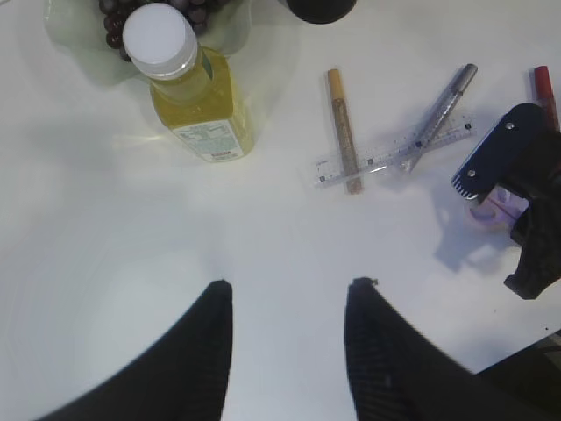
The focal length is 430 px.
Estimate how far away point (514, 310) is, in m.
0.405
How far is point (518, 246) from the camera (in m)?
0.412
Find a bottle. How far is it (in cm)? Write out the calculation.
Pixel: (195, 96)
Endpoints: (153, 100), (227, 64)
Span in pixels = sqrt((227 - 153)^2 + (100 - 64)^2) = 82 px
Physical span: about 6.0 cm
Depth = focal length * physical span / span in pixels = 430 * 6.0 / 82 = 31.5 cm
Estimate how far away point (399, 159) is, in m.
0.428
